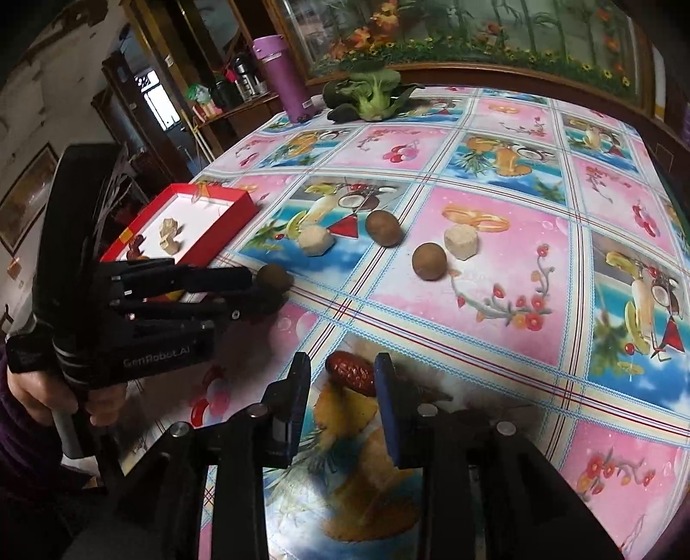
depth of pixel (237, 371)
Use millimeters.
roughly 155 millimeters
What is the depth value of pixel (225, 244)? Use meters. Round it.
roughly 0.25 meters
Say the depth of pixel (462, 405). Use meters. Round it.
roughly 0.11 meters
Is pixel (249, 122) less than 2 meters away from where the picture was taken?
yes
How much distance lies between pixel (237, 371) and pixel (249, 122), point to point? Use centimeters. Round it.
roughly 168 centimeters
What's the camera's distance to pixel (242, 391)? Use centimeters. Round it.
roughly 15 centimeters
